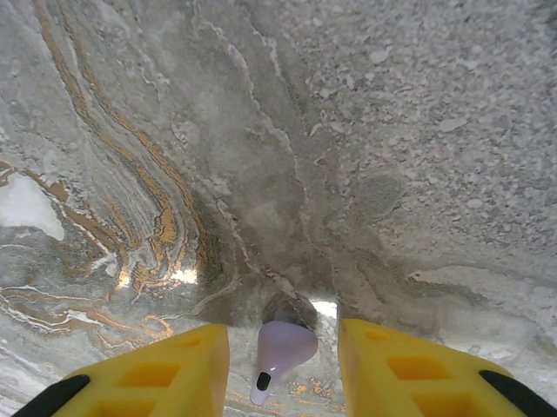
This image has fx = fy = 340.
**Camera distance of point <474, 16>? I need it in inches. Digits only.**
2.8

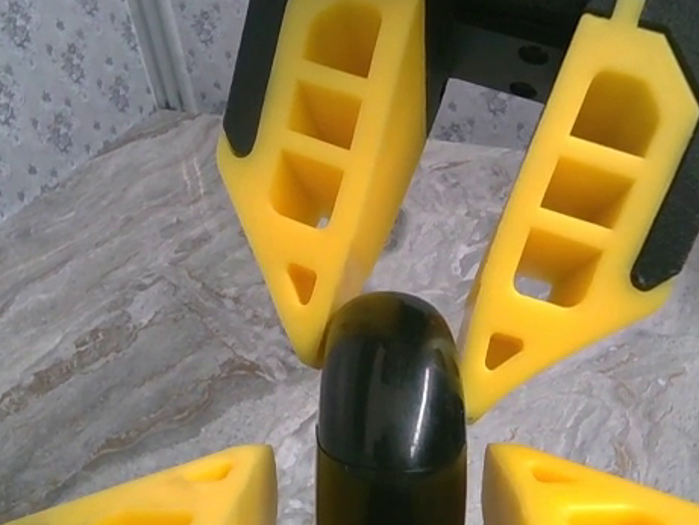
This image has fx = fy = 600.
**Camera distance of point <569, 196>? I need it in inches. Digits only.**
3.6

